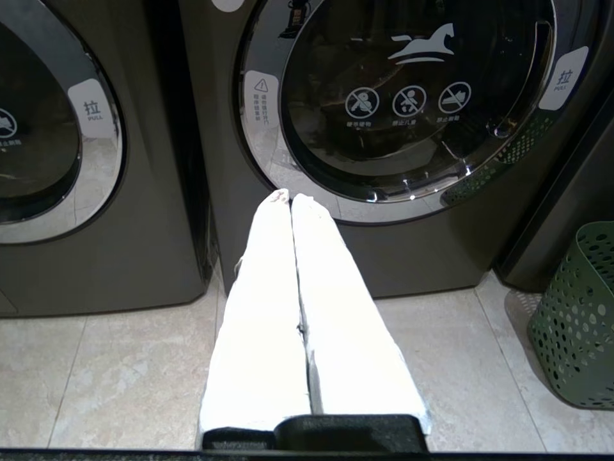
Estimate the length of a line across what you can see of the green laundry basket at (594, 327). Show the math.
Physical size ≈ 37.2 cm
Edges: (594, 222), (594, 408)
Size in pixels = 408 - 222 = 186 px
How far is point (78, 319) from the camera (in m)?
1.065
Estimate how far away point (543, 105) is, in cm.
67.8
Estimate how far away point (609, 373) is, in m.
0.745
